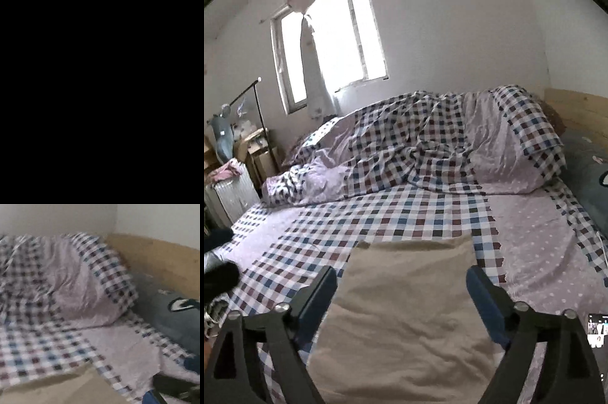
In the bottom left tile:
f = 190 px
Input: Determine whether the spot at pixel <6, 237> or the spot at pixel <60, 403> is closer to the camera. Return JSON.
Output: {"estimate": "spot at pixel <60, 403>"}
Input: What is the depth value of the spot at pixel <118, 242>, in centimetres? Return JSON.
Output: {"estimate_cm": 146.7}
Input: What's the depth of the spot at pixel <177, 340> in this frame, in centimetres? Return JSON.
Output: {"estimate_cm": 73.1}
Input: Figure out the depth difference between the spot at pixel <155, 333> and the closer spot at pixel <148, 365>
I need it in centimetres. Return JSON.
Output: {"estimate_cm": 23.4}
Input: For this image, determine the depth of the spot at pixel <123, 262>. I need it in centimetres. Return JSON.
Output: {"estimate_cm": 120.6}
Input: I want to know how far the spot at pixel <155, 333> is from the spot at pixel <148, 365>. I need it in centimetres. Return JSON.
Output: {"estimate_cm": 25.8}
